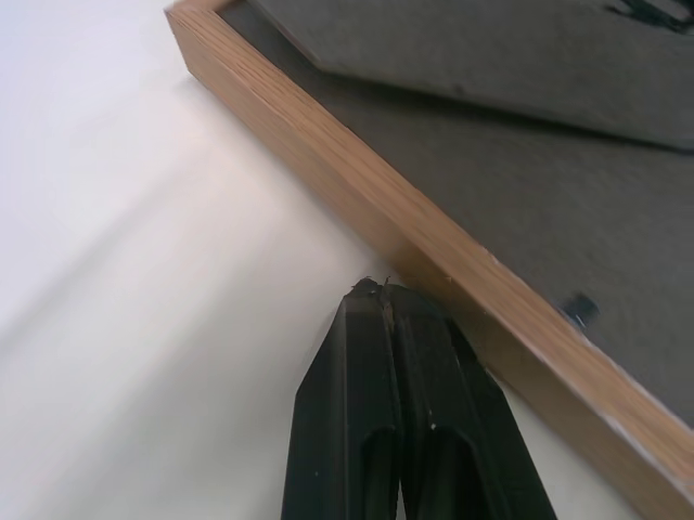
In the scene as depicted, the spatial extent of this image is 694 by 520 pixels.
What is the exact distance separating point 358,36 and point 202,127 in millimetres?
51

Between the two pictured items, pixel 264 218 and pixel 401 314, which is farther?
pixel 264 218

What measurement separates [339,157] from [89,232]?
67 mm

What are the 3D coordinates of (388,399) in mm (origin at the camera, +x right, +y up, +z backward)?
(6, -20, -60)

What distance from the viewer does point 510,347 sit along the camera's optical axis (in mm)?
82

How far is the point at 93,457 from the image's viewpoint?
8.6 centimetres

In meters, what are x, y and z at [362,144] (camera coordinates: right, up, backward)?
(0.003, 0.026, -0.095)

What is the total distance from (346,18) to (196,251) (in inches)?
2.76

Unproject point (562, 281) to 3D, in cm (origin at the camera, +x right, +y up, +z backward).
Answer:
(4.5, -0.4, -9.0)

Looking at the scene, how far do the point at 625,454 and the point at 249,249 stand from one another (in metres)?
0.089

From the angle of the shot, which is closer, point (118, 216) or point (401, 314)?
point (401, 314)

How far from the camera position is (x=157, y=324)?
9.8cm

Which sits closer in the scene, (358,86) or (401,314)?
(401,314)

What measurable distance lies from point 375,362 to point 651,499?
0.062m

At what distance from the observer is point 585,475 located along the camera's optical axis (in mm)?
89

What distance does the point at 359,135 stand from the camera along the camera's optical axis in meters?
0.100

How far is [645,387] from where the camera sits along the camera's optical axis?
83 millimetres

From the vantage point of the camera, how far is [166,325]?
98 mm

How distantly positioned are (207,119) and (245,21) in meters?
0.029

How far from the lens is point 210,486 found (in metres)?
0.084

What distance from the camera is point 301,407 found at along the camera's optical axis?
0.205 feet
